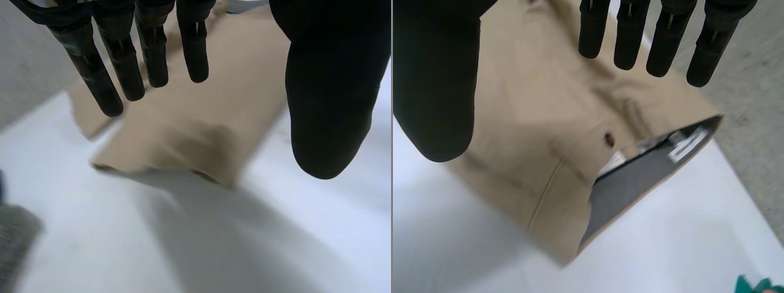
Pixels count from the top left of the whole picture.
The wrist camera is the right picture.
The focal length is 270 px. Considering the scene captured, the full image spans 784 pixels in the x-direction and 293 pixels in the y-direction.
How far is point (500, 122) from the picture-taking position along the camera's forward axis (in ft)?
0.82

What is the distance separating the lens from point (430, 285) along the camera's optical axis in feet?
0.52

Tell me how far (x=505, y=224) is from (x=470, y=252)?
32 millimetres

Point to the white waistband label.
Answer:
(687, 145)

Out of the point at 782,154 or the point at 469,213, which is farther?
the point at 782,154

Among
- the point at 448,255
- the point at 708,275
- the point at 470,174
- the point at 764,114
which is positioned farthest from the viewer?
the point at 764,114

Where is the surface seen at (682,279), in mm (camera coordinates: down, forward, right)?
(148, 298, 105)

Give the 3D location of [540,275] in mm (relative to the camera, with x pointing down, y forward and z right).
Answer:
(97, 202, -36)

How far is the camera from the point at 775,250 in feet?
1.67

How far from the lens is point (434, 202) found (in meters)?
0.18

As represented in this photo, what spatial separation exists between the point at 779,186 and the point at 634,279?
1.472 ft

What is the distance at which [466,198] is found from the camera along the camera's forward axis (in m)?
0.20

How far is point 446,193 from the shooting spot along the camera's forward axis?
18.9 cm

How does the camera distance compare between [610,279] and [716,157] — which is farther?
[716,157]

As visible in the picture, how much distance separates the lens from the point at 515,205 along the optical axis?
0.22m

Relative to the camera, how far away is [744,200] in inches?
21.26

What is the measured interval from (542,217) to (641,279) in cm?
11.9

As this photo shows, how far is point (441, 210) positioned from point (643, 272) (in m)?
0.20
